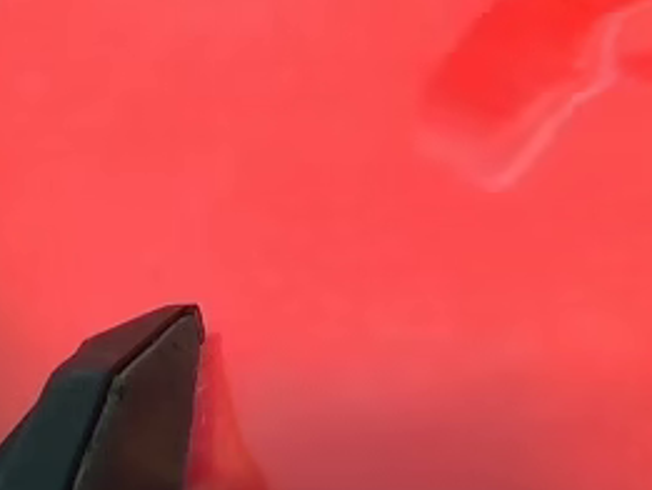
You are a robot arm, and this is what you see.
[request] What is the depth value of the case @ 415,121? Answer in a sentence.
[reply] From the look of it, the case @ 415,121 is 0.146 m from the camera.
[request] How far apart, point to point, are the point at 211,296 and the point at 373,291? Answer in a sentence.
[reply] The 3D distance between the point at 211,296 and the point at 373,291 comes to 0.024 m.
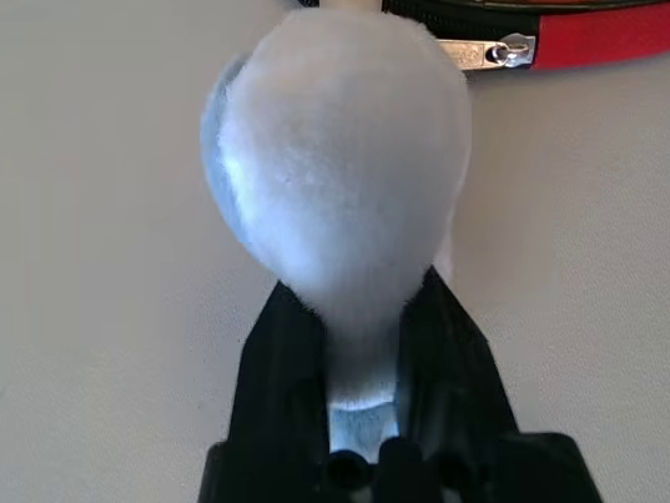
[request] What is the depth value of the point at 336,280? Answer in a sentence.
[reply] From the look of it, the point at 336,280 is 0.098 m from the camera.
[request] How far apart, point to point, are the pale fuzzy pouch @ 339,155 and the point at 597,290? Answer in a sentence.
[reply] The 3D distance between the pale fuzzy pouch @ 339,155 and the point at 597,290 comes to 0.097 m.
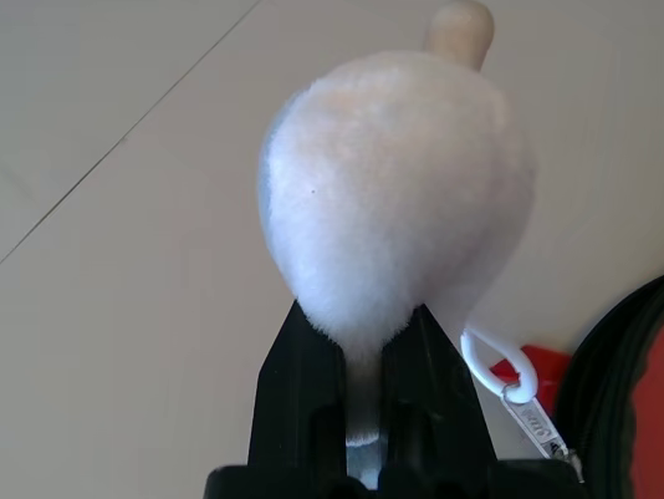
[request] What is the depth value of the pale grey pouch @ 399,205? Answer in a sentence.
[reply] From the look of it, the pale grey pouch @ 399,205 is 0.095 m from the camera.
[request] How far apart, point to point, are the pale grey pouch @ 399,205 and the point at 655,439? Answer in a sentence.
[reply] The 3D distance between the pale grey pouch @ 399,205 and the point at 655,439 comes to 0.137 m.
